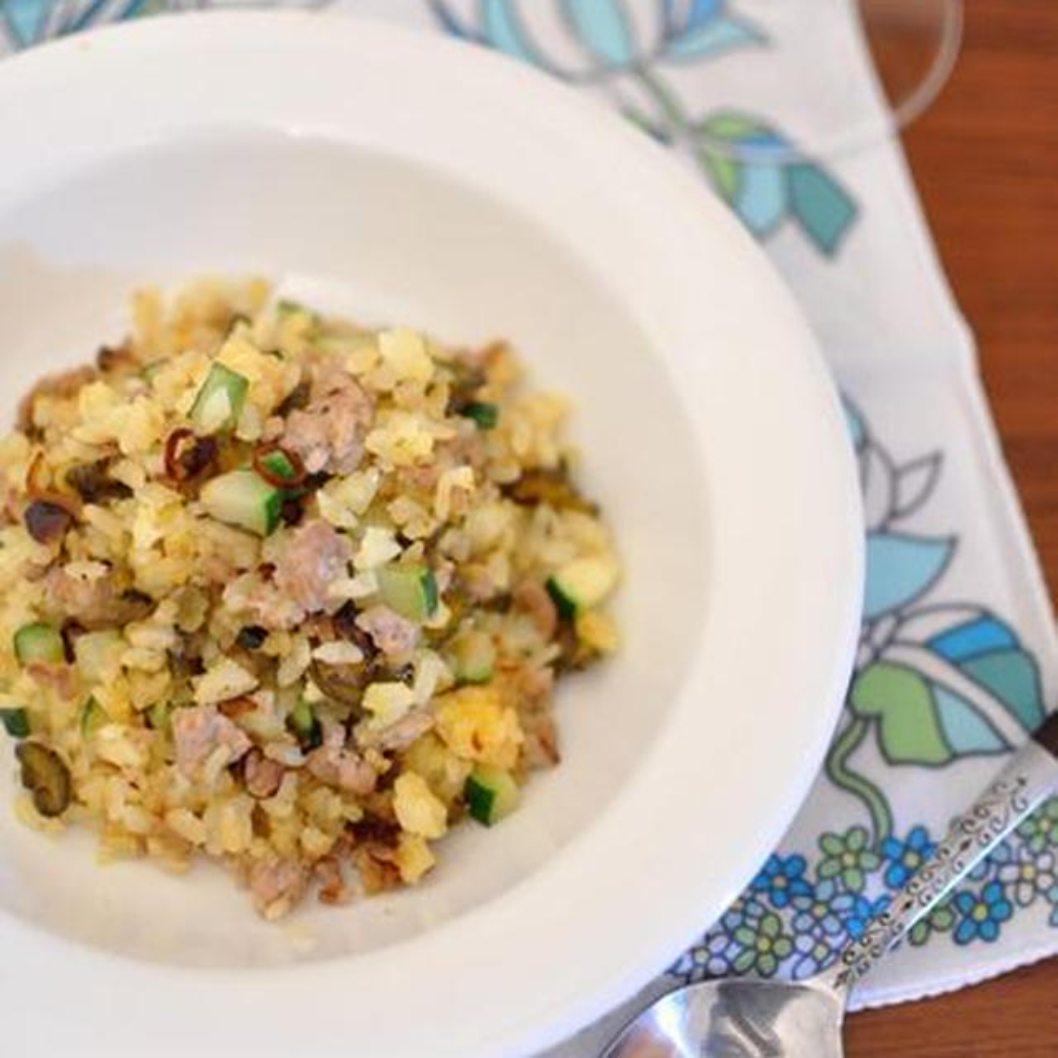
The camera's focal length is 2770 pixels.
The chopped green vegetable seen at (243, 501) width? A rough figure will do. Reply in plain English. Somewhere near 11mm.
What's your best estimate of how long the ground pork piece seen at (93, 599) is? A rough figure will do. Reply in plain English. 21mm, roughly.
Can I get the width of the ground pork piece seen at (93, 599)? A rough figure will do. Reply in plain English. That'd be about 11mm.
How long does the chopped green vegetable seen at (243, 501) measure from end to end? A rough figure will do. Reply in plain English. Around 16mm long.
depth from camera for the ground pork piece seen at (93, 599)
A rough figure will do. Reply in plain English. Roughly 550mm.
